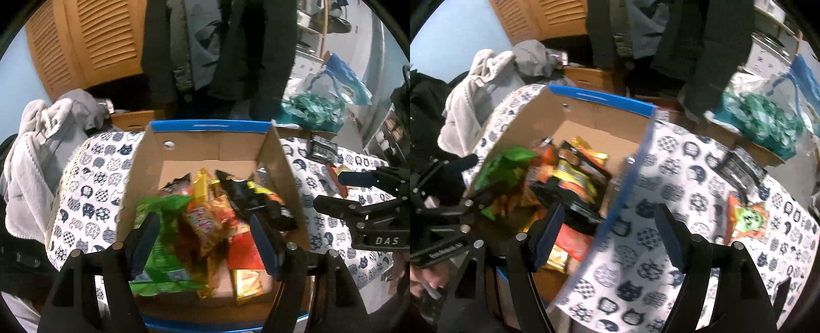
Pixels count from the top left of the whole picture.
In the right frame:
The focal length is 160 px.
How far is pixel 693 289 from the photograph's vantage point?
0.041 meters

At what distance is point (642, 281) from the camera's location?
189 millimetres

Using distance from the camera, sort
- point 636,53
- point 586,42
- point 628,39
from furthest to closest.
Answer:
point 586,42 → point 636,53 → point 628,39

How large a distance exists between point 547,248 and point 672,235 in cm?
7.3

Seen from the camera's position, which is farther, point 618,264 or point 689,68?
point 689,68

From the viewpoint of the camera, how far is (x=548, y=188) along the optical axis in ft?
0.496

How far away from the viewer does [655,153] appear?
292 mm

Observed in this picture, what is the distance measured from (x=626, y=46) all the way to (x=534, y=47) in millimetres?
474

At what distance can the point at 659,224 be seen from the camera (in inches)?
3.93

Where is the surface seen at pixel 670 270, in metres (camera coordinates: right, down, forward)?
(0.097, 0.164, 0.194)

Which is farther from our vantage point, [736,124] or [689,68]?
[689,68]

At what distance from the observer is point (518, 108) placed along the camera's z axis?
0.426 m

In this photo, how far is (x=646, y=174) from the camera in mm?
279

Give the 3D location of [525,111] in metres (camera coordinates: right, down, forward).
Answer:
(-0.157, -0.104, 0.260)

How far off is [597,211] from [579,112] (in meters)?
0.217

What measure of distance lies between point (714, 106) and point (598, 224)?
1.338ft

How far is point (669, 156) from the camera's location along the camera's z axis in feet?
0.914

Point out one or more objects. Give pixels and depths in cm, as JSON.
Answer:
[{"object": "tablecloth", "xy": [679, 184], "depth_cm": 24.6}, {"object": "black pack", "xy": [740, 163], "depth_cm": 21.1}]
